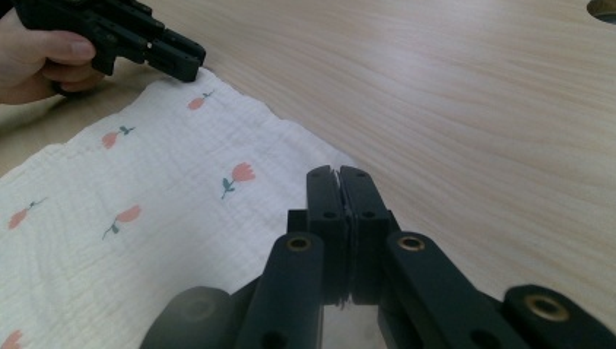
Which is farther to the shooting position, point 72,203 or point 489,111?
point 72,203

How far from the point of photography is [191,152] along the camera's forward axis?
23.0 centimetres

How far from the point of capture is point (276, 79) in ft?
0.86

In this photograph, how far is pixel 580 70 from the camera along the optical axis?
0.20 m

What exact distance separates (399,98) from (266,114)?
0.315 feet

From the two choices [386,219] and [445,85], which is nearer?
[386,219]

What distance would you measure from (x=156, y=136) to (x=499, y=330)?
10.17 inches

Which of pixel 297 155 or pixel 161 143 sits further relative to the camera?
pixel 161 143

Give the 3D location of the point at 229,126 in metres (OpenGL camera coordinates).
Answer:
(-0.059, 0.036, -0.239)

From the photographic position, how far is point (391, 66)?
240mm

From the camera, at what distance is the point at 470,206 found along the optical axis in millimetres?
158

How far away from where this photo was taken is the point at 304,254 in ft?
0.22

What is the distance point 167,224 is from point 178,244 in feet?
0.06

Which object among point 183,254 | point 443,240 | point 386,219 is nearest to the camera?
point 386,219

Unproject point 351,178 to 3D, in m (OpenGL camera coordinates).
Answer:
(0.014, -0.001, -0.105)

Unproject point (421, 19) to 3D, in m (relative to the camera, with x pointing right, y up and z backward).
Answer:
(0.097, 0.133, -0.271)

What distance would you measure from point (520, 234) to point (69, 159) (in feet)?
1.04

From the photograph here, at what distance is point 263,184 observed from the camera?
7.72 inches

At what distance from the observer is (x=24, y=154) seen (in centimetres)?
28.3

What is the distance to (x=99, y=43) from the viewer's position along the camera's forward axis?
0.832 feet

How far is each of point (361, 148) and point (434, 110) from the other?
0.06m

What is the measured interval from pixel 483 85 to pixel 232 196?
0.582 ft

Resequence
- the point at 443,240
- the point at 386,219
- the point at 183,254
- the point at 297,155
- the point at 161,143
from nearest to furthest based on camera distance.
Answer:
the point at 386,219, the point at 443,240, the point at 183,254, the point at 297,155, the point at 161,143
